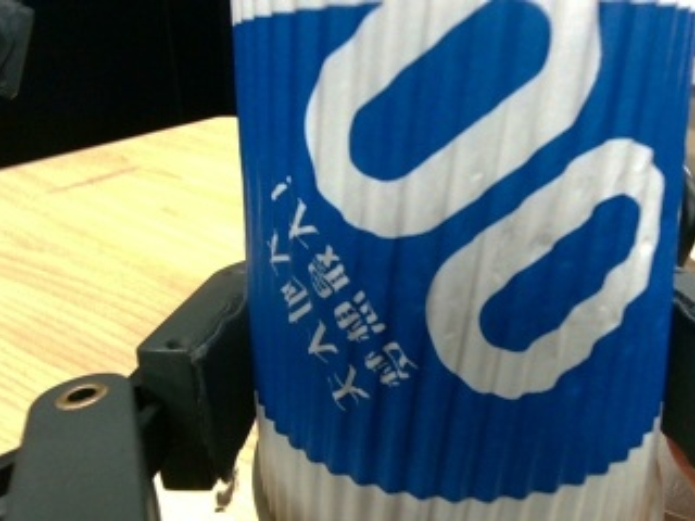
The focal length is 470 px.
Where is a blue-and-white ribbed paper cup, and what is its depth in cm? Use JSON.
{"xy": [463, 124], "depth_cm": 4.6}
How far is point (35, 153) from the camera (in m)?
1.001
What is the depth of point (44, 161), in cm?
43.1
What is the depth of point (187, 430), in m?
0.065
